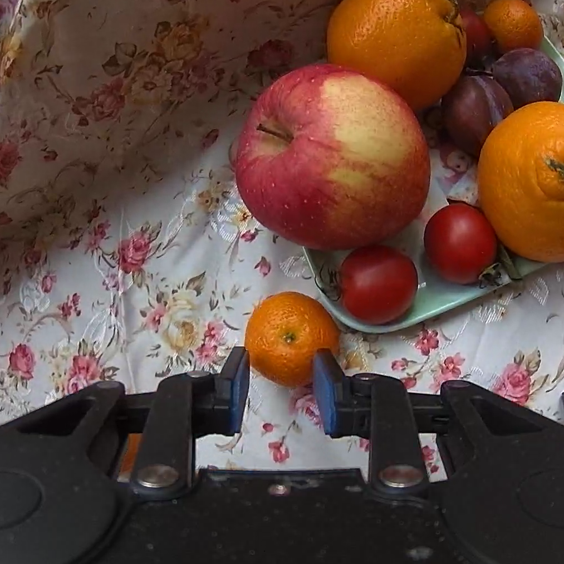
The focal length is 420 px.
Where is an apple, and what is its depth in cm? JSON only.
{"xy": [330, 167], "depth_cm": 13.1}
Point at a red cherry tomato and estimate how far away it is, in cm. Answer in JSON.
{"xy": [377, 278], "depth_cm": 16.4}
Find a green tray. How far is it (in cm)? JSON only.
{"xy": [439, 295], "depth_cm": 17.7}
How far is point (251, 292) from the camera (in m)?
0.200
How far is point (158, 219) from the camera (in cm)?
22.1
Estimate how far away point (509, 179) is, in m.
0.138
